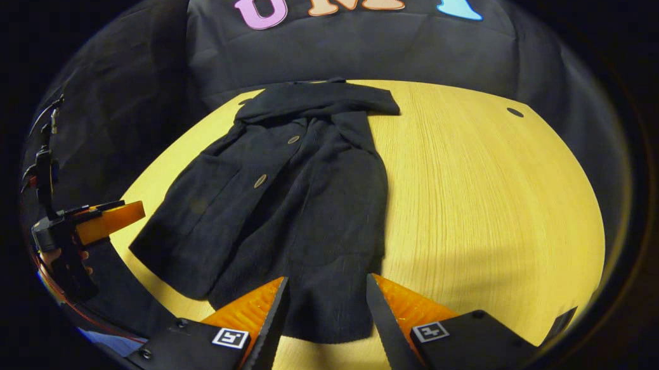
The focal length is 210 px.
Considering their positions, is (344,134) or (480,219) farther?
(344,134)

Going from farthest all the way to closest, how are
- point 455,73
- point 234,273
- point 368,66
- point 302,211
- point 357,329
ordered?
point 368,66, point 455,73, point 302,211, point 234,273, point 357,329

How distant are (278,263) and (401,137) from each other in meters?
0.270

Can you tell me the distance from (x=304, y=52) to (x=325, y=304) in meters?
0.891

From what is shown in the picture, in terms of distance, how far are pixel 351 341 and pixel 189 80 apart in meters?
1.307

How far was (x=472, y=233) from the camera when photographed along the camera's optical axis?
0.573 ft

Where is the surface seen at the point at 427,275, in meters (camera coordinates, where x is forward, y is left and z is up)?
(0.153, -0.087, -0.087)

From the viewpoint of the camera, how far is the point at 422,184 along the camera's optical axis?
233 millimetres

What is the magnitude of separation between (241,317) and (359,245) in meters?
0.124

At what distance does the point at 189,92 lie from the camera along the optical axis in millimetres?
847

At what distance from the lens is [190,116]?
3.093 ft

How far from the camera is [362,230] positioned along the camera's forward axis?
0.190 meters

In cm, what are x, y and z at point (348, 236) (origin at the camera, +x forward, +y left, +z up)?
(18.7, -1.8, -5.3)

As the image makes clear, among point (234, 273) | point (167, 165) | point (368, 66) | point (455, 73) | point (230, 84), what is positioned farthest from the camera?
point (230, 84)

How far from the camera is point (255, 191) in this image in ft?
0.756

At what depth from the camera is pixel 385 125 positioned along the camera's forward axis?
345 mm

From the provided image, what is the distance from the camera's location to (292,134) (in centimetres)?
33.5

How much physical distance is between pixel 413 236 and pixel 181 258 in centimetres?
26.0

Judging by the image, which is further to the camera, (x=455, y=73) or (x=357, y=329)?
(x=455, y=73)

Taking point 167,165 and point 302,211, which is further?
point 167,165

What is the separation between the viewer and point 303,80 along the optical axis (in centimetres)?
76.9

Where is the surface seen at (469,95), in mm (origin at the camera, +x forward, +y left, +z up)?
(476, -421, 325)

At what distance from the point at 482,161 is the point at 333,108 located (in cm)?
26.6
